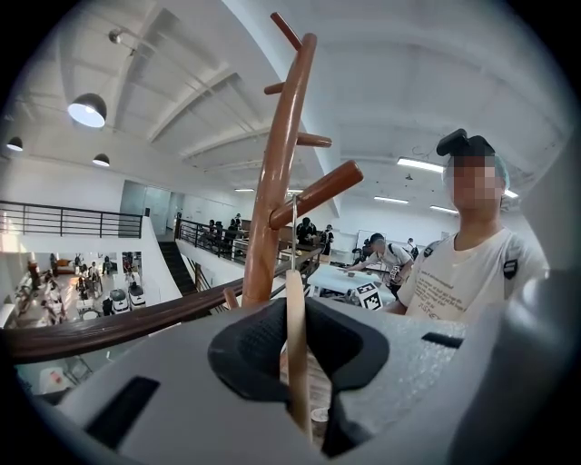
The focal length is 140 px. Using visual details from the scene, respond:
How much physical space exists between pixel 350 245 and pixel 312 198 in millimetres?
6233

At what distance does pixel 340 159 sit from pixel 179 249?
6842mm

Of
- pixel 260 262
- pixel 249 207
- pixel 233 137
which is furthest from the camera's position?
pixel 249 207

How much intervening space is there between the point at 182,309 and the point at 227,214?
7.005 meters

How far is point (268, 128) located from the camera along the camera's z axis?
2.836 metres

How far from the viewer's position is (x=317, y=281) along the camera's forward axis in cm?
175.6

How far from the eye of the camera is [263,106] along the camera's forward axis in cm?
227.6

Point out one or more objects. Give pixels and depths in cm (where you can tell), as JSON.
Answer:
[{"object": "hanger", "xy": [297, 336]}, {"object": "pale printed T-shirt", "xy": [467, 272]}, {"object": "rack", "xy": [271, 173], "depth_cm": 12.8}]

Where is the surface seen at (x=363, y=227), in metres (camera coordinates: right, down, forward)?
(3.179, -0.195, 5.623)

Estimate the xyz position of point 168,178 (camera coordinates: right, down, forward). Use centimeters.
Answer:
(-498.5, -217.4, 424.0)

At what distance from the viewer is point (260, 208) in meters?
0.128

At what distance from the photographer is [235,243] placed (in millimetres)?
4255

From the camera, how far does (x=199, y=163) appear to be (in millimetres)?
5165

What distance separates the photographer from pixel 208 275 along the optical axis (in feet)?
16.913

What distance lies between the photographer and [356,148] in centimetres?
313.6

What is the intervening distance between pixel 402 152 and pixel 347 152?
1.493 meters

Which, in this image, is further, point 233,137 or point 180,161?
point 180,161

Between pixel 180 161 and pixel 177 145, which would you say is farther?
pixel 180 161
